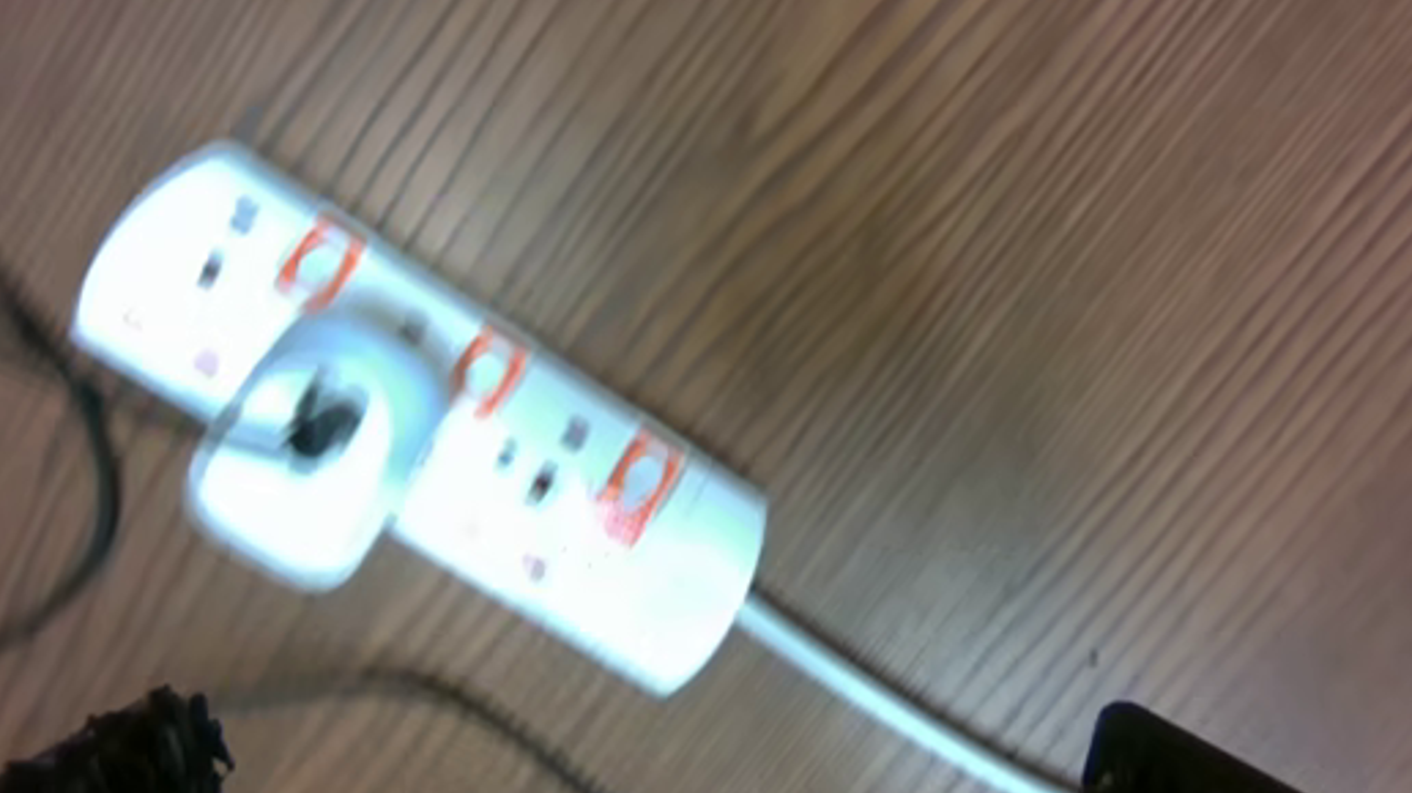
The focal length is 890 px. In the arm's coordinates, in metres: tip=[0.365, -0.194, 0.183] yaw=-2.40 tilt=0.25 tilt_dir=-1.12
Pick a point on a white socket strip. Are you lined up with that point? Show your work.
White socket strip: pixel (562, 501)
Spot straight below the gripper: (620, 426)
Gap right in the image ≈ -0.018 m
Gap up in the image ≈ -0.021 m
Image right, in the arm's axes = (cos(yaw), sin(yaw)) = (cos(-2.40), sin(-2.40)) = (-0.737, -0.675)
Image up, in the arm's axes = (-sin(yaw), cos(yaw)) = (0.675, -0.737)
Move = gap right * image right + gap up * image up = -0.018 * (-0.737, -0.675) + (-0.021) * (0.675, -0.737) = (-0.001, 0.028) m
Target = tip + move = (0.365, -0.194) + (-0.001, 0.028) = (0.364, -0.166) m
Length of the move = sqrt((-0.001)^2 + 0.028^2) = 0.028 m
Lined up (within 0.02 m)? 0.028 >= 0.02, so no
